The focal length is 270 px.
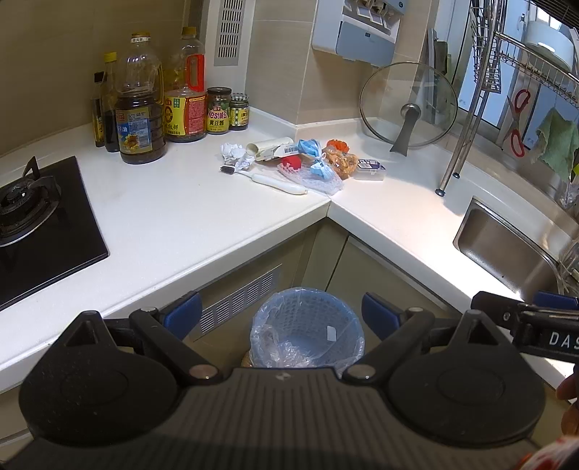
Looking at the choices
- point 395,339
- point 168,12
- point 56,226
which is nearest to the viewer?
point 395,339

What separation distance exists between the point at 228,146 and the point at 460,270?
1.689ft

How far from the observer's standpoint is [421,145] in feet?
2.724

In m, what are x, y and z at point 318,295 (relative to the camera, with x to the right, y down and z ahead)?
(0.086, 0.159, 0.625)

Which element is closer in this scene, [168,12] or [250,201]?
[250,201]

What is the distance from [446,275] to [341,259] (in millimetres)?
237

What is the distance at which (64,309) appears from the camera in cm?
23.7

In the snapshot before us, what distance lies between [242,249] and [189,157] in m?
0.306

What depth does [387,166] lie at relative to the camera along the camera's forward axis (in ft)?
2.249

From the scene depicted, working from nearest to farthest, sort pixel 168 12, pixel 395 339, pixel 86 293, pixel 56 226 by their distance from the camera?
pixel 395 339 → pixel 86 293 → pixel 56 226 → pixel 168 12

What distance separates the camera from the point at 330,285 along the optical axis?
625mm

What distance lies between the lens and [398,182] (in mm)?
623

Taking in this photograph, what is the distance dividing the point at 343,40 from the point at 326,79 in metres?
0.150

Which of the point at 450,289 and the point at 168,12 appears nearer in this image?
the point at 450,289

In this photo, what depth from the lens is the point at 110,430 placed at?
34 millimetres

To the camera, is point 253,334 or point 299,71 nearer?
point 253,334

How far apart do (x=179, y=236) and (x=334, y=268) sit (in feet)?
1.175

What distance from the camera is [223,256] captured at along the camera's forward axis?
1.171ft

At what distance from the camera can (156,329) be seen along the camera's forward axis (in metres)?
0.079

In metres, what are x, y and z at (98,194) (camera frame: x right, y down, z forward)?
(-0.345, -0.066, 0.418)

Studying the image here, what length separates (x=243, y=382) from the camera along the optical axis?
56 millimetres

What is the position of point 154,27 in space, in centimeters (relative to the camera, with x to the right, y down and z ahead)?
(-34.5, -54.6, 51.4)

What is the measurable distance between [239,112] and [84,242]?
0.535m
